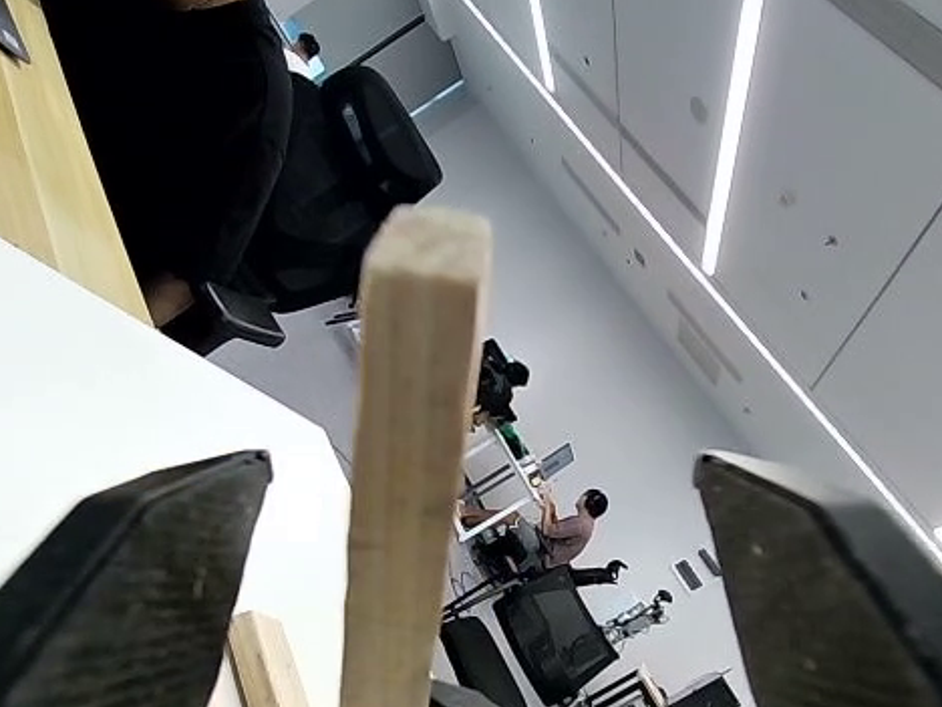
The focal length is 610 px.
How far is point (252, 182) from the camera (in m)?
0.924
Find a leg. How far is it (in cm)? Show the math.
Pixel: (409, 486)
Endpoints: (352, 524), (454, 533)
Size in the image = sqrt((454 - 352)**2 + (533 - 524)**2) = 102 px
Actual size ~ 1.3 cm
Depth = focal length * actual size / size in the image = 610 * 1.3 / 102 = 7.8 cm
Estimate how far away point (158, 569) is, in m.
0.067
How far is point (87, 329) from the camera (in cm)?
43.8
